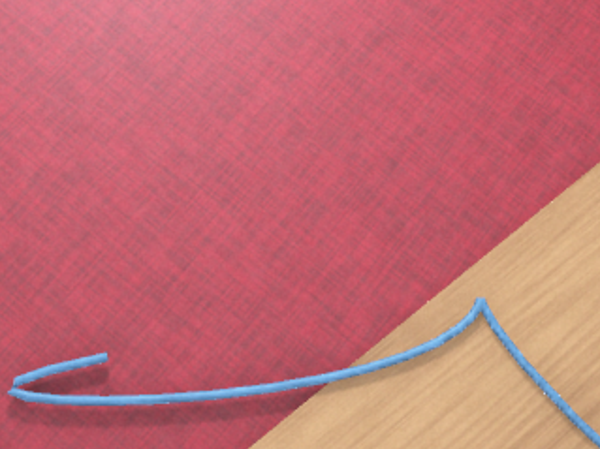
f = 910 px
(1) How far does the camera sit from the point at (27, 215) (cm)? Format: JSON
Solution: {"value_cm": 40.4}
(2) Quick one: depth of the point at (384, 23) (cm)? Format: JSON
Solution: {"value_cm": 45.7}
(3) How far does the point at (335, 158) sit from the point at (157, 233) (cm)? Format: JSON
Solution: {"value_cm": 9.2}
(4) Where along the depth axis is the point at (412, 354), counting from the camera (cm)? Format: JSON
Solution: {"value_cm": 40.6}
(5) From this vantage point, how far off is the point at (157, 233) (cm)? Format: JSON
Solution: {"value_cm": 41.0}
